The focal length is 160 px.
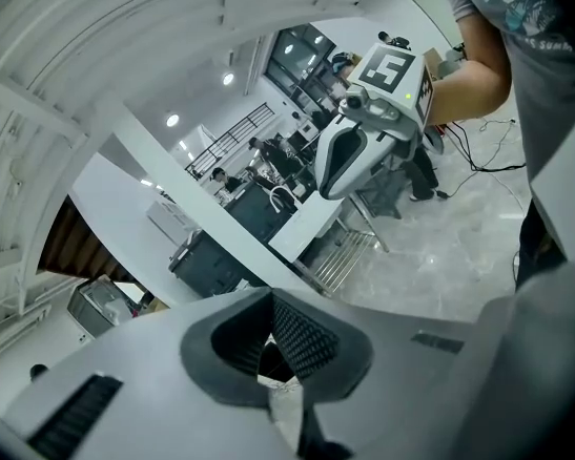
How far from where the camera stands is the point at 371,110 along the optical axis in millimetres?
145

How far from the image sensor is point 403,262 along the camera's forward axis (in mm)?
1232

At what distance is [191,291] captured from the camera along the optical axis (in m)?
1.598

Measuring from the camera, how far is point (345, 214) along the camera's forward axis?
6.049 feet

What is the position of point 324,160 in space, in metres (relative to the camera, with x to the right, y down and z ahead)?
(0.048, -0.087, 0.187)

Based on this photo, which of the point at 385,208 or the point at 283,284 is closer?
the point at 283,284

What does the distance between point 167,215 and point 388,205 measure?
2.934m

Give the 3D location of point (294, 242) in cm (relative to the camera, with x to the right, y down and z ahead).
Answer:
(5.4, 8.8, 114.8)

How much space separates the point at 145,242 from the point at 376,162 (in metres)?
2.229

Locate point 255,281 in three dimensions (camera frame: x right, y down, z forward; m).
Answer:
(-0.317, 0.542, 1.584)

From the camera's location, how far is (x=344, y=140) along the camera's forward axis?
0.604 ft

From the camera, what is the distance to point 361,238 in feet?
5.301

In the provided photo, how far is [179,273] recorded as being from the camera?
1.301m

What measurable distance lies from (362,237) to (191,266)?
1.725m

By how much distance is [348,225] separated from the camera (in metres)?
1.767

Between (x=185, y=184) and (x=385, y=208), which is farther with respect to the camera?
(x=385, y=208)

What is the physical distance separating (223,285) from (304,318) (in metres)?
1.595

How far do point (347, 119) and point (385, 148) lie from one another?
0.217ft

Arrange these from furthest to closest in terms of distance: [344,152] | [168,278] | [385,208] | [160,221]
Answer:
[160,221] → [385,208] → [168,278] → [344,152]

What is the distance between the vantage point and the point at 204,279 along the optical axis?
1.387 meters

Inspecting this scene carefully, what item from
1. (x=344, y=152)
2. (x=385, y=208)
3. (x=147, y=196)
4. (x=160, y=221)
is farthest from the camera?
(x=147, y=196)

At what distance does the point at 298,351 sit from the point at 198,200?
3.814ft

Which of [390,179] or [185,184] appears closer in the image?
[185,184]
